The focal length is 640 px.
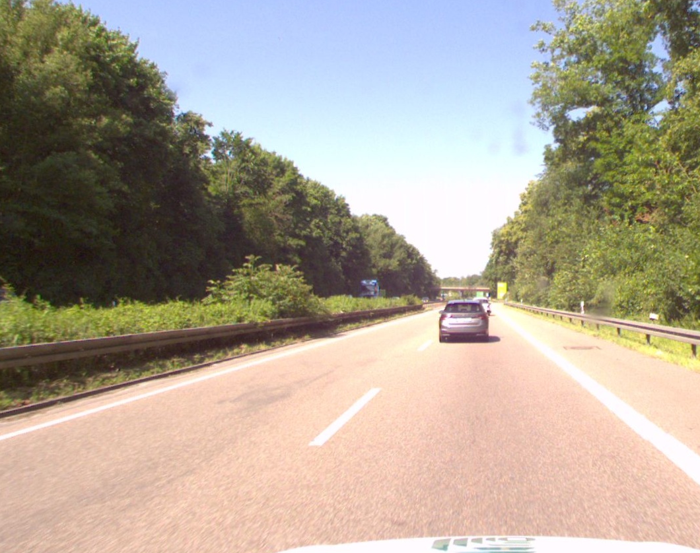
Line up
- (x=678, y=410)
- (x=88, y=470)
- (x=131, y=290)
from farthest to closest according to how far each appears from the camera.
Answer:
1. (x=131, y=290)
2. (x=678, y=410)
3. (x=88, y=470)

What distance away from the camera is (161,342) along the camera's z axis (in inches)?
591

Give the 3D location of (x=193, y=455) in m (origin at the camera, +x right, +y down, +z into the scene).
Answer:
(-1.47, 1.76, 6.73)

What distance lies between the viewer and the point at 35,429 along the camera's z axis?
8.58m

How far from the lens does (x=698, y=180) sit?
22362 mm

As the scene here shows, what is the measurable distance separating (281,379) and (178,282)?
140 feet

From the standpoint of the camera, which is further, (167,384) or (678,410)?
(167,384)

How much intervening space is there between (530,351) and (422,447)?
11827mm

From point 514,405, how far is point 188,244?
49.5 m

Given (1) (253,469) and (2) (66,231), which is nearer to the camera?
(1) (253,469)

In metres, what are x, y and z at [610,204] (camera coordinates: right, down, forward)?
(17.72, -4.88, 40.81)

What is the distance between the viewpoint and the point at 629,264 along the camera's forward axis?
30.5m

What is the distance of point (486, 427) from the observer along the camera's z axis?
7.35m

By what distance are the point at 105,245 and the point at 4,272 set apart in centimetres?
559

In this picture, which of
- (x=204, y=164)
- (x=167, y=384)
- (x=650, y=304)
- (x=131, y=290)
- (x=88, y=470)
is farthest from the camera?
(x=204, y=164)

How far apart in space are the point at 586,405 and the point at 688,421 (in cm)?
164

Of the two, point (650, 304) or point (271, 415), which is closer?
point (271, 415)

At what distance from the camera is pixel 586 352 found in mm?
16354

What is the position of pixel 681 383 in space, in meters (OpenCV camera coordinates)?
(5.66, 1.81, 10.01)

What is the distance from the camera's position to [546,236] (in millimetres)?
55944

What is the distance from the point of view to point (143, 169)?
146ft

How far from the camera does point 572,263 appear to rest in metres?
40.5

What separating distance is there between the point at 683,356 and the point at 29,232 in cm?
3329
